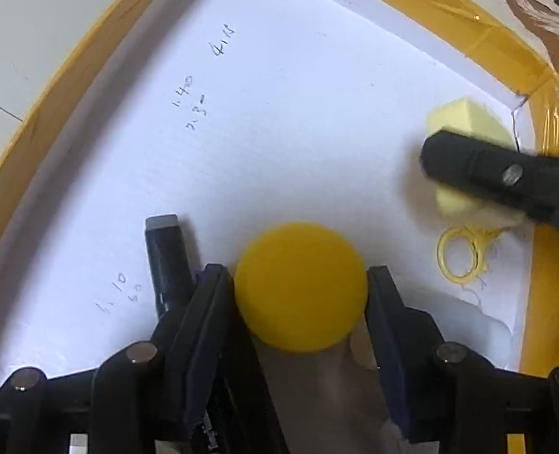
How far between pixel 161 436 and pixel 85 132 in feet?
0.374

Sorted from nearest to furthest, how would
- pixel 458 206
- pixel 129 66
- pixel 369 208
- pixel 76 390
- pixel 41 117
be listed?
pixel 76 390, pixel 41 117, pixel 458 206, pixel 129 66, pixel 369 208

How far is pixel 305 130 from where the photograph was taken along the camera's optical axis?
0.173 m

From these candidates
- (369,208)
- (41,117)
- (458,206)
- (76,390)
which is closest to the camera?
(76,390)

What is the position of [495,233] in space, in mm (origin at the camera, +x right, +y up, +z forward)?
(111, -7, 190)

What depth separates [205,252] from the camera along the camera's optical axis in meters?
0.146

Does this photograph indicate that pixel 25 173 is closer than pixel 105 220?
Yes

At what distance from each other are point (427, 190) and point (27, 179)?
17.0 cm

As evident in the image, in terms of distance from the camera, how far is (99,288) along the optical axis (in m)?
0.130

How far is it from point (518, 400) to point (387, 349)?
33 millimetres

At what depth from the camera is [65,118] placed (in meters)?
0.123

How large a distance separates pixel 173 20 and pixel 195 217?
93mm

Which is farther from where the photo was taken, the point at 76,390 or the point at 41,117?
the point at 41,117

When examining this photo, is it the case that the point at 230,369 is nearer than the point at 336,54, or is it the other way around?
the point at 230,369

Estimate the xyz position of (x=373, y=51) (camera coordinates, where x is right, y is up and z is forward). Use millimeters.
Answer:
(51, 93, 200)

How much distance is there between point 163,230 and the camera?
12.9 centimetres

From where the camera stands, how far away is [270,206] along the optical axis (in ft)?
0.522

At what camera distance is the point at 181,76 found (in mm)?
160

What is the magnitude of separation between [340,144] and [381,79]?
0.051 meters

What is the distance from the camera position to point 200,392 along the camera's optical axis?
0.269 ft

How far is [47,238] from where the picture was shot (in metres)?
0.127

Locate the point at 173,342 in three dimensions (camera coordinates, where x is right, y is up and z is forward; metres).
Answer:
(-0.023, -0.026, 0.086)

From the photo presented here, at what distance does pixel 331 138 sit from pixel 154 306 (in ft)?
0.338
